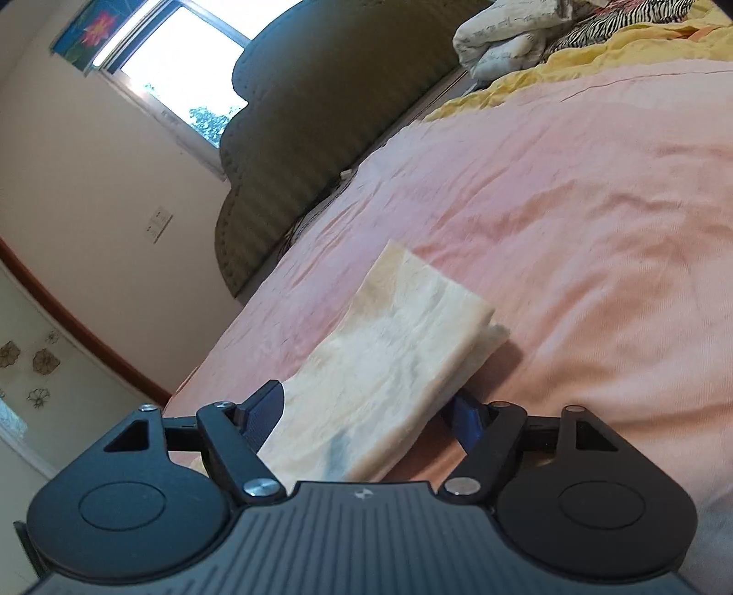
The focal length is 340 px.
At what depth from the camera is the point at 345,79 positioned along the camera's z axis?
1.27m

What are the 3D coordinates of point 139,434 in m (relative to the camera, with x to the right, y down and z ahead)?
(-0.060, 0.033, 0.071)

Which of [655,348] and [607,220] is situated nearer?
[655,348]

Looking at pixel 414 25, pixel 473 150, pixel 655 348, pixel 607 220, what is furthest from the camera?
pixel 414 25

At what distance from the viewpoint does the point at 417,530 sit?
0.05 meters

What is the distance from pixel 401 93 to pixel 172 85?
111.1 cm

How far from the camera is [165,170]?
129.1 centimetres

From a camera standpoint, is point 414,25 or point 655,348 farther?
point 414,25

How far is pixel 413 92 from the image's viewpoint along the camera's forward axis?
134.7 centimetres

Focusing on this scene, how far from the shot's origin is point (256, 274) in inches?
59.95

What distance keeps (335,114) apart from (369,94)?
7.08 inches

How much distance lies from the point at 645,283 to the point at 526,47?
634 mm

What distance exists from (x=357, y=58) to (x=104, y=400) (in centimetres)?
202.7

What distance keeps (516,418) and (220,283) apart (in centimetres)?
162.1

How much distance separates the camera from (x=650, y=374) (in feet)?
0.28

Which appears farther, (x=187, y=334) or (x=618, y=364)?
(x=187, y=334)

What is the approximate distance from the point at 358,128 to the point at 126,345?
161.6cm

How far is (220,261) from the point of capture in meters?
1.46

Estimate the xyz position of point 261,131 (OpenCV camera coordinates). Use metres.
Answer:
(-0.459, -0.766, 1.288)

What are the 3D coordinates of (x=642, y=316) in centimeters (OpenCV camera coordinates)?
(10.6, 0.3, 10.1)

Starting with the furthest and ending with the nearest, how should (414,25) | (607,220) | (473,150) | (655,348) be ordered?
(414,25)
(473,150)
(607,220)
(655,348)

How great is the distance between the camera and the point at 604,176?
161mm

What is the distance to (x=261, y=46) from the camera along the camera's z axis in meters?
1.14
